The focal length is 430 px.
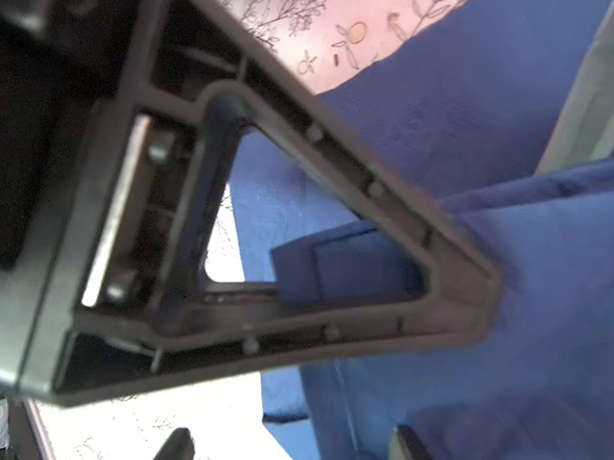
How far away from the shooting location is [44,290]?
63 mm

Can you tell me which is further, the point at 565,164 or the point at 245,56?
the point at 565,164

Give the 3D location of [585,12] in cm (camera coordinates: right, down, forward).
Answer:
(7.1, -5.3, 11.2)

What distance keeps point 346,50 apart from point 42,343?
0.14 meters

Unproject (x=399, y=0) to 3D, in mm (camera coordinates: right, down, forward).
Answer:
(33, -77, 152)

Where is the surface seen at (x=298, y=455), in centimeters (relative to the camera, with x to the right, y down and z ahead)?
(-0.3, 7.6, 16.2)

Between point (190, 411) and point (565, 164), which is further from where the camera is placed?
point (190, 411)

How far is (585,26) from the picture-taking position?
11.2 centimetres

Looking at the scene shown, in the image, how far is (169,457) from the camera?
0.274ft

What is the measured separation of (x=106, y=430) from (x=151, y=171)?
24.6 centimetres

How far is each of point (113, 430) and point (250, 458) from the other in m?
0.12

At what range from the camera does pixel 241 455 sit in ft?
0.61

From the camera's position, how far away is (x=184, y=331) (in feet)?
0.24

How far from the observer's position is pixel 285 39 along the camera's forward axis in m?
0.19

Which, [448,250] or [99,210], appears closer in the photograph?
[99,210]

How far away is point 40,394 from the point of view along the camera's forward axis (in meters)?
0.07

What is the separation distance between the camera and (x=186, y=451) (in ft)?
0.29

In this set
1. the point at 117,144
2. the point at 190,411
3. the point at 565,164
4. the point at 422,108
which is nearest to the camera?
the point at 117,144

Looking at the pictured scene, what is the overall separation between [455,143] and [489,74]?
0.02 m

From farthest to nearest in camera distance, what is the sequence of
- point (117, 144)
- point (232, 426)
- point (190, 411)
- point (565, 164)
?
point (190, 411), point (232, 426), point (565, 164), point (117, 144)

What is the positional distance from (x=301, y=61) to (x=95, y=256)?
0.456 ft

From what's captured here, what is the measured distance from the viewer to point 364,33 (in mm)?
161

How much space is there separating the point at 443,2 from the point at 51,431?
0.35 metres
